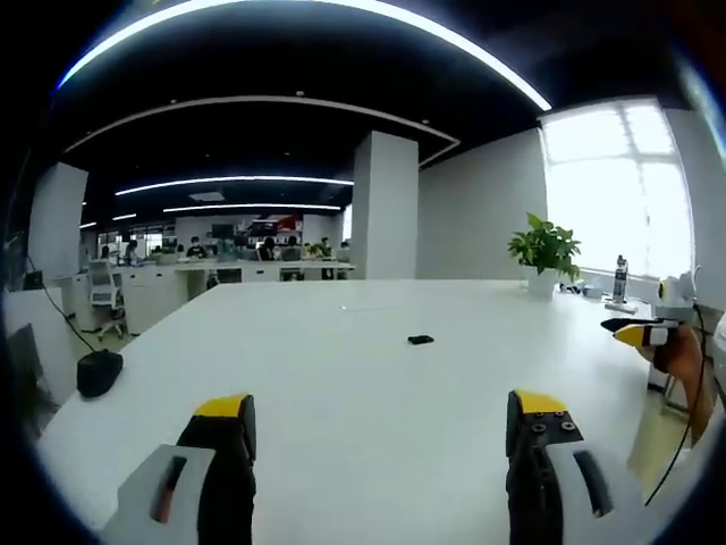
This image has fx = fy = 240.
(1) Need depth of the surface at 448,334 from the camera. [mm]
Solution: 416 mm
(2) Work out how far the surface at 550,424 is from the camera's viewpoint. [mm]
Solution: 62 mm
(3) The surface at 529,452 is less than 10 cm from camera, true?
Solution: Yes
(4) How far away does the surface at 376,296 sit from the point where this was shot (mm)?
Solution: 743 mm
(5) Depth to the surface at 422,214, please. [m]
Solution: 4.328 m
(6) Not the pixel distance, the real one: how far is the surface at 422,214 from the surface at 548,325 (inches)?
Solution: 164.1 in
